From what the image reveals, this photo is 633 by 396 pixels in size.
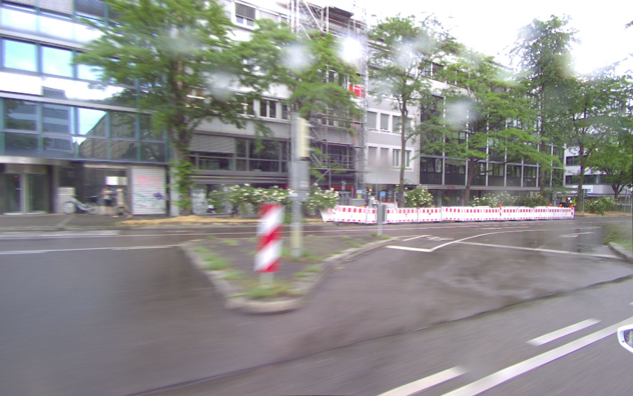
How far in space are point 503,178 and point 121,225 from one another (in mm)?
42628

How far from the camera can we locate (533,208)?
2954 centimetres

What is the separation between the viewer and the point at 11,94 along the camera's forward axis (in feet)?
55.4

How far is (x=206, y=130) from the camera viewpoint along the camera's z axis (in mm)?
22120

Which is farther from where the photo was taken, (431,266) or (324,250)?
(324,250)

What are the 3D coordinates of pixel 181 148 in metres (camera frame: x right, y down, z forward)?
(-7.20, -2.63, 16.94)

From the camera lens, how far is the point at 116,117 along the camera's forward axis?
21853 mm

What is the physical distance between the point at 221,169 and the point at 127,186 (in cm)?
580

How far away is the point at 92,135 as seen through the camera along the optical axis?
18.9 metres

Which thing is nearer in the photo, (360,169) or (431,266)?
(431,266)

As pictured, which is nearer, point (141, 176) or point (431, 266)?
point (431, 266)

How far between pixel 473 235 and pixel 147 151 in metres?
19.1

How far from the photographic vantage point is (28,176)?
60.8 ft

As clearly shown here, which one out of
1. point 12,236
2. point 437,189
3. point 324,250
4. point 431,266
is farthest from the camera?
point 437,189

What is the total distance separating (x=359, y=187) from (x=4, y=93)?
21.3 m

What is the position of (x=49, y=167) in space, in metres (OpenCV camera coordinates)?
(-15.35, -1.79, 18.52)

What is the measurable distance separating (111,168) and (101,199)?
4976 mm

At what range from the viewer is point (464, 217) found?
2550 centimetres

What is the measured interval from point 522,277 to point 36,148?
22769 mm

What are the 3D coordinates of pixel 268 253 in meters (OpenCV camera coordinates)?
(-0.77, 0.78, 4.94)

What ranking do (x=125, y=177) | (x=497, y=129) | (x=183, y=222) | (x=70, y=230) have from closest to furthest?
(x=70, y=230) < (x=183, y=222) < (x=125, y=177) < (x=497, y=129)

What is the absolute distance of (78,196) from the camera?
18773 millimetres

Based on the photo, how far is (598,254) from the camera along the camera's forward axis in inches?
388
